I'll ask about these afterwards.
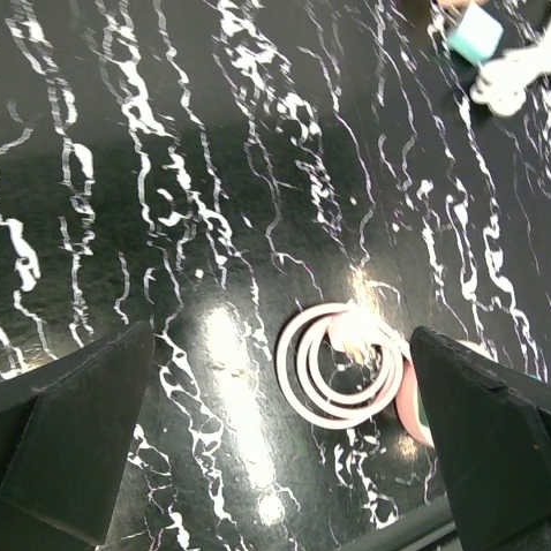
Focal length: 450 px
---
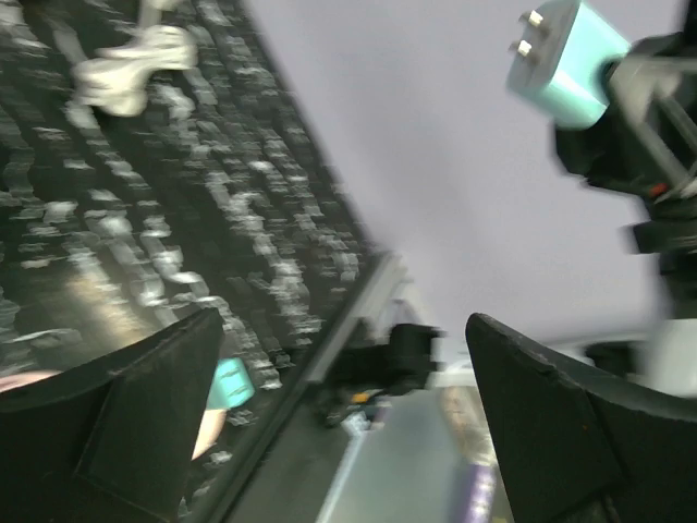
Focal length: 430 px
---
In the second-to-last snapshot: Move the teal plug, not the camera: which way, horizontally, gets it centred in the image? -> Left
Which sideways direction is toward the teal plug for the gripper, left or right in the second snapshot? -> Left
